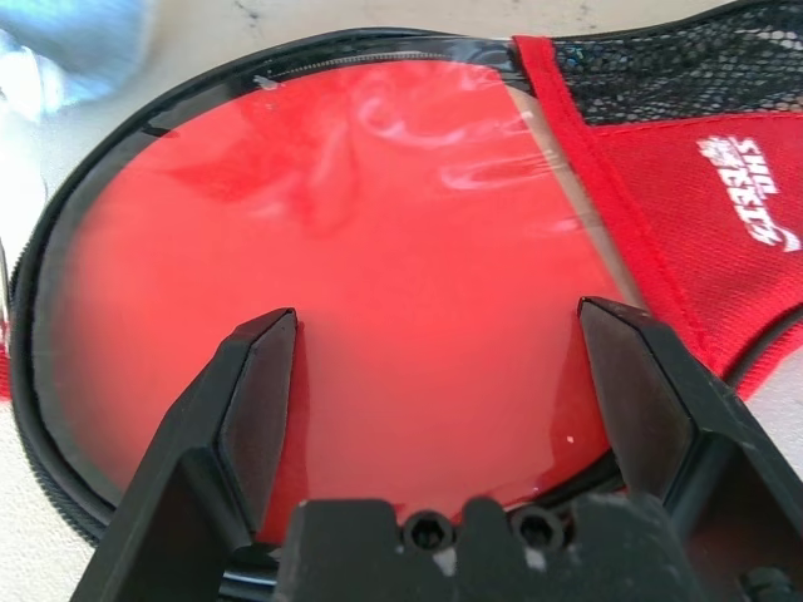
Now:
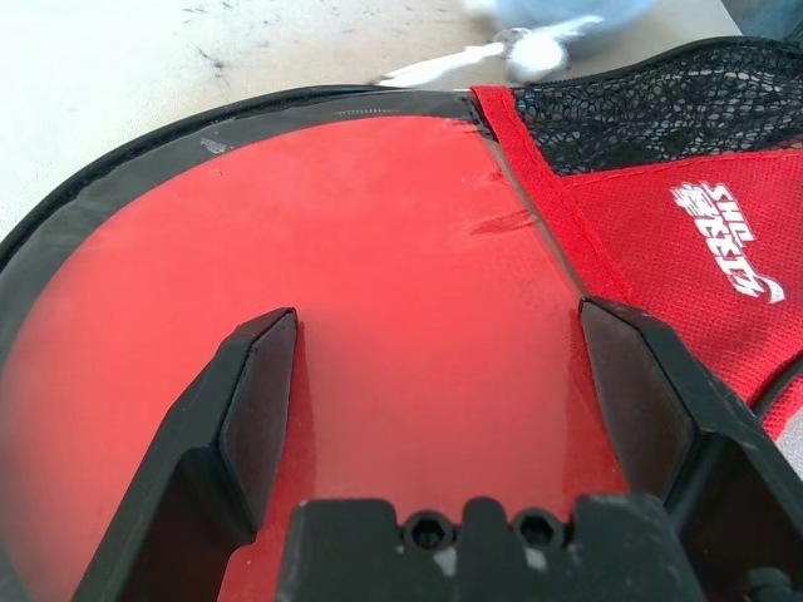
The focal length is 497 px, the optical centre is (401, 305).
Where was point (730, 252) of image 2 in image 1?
[751, 203]
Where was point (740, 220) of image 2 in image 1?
[766, 173]
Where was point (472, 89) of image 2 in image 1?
[513, 39]
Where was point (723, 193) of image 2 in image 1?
[750, 147]
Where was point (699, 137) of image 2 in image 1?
[735, 95]
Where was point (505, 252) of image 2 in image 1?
[534, 197]
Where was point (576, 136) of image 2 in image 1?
[612, 88]
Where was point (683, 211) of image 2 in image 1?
[708, 161]
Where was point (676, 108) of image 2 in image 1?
[717, 66]
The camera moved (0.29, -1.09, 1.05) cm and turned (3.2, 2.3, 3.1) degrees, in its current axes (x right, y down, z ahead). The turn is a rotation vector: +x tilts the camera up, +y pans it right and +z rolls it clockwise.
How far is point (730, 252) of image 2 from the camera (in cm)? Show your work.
Same point in image 1: (751, 203)
Lens distortion: small
Without the rotation = (751, 203) rotated by (-3.2, -2.3, -3.1) degrees = (713, 216)
Shift in y = 216 - 252 = -36 px
Pixels from centre = 216 - 305 = -89 px
Depth = (focal length * move down - pixels from centre * move ahead) / shift = (497 * (-1.09) - (-89) * 1.05) / (-36) = (-541.73 - (-93.45)) / (-36) = -448.28 / (-36) = 12.5 cm
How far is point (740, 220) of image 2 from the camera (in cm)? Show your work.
Same point in image 1: (766, 173)
Lens distortion: small
Without the rotation = (766, 173) rotated by (-3.2, -2.3, -3.1) degrees = (725, 187)
Shift in y = 187 - 220 = -33 px
Pixels from centre = 187 - 305 = -118 px
Depth = (focal length * move down - pixels from centre * move ahead) / shift = (497 * (-1.09) - (-118) * 1.05) / (-33) = (-541.73 - (-123.9)) / (-33) = -417.83 / (-33) = 12.7 cm
